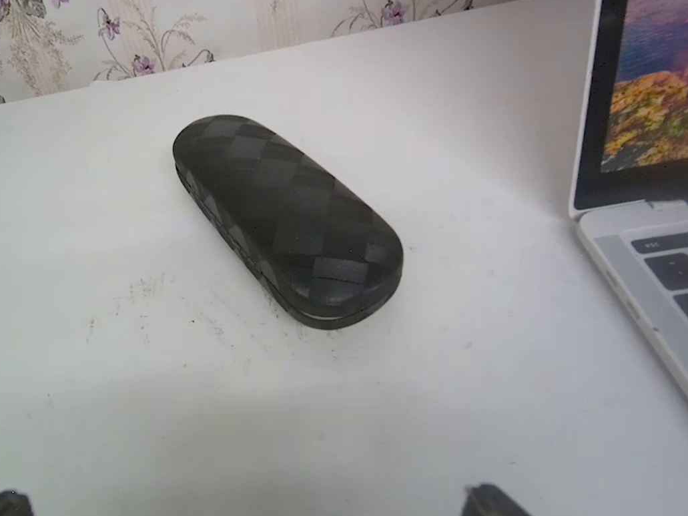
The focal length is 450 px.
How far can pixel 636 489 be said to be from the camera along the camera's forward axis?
17.5cm

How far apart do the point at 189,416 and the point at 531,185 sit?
20.7 centimetres

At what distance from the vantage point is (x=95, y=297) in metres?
0.23

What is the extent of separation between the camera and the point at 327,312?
0.19 metres

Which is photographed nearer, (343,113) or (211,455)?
(211,455)

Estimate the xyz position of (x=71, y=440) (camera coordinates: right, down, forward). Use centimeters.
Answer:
(-12.1, 7.6, 18.0)

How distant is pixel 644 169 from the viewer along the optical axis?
0.24 meters

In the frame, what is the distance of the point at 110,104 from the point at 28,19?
104mm

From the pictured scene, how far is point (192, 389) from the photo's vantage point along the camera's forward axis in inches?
7.67

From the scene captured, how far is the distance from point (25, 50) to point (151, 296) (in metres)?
0.30

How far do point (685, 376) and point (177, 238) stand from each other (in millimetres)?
232

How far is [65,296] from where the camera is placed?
9.00 inches

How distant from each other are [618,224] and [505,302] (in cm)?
6.4

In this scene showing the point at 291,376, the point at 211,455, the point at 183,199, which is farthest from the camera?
the point at 183,199

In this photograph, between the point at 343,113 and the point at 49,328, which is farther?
the point at 343,113

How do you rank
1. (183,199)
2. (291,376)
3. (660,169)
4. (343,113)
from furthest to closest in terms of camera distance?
(343,113) > (183,199) > (660,169) > (291,376)

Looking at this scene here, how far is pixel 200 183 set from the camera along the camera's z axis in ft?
0.77

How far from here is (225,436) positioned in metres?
0.18

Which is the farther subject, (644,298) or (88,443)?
(644,298)

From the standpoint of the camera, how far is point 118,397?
0.19 metres

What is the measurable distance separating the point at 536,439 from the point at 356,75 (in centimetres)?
26.1

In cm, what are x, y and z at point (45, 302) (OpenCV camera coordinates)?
(-16.9, 2.4, 22.6)

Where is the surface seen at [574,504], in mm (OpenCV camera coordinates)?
(74, 78, 172)
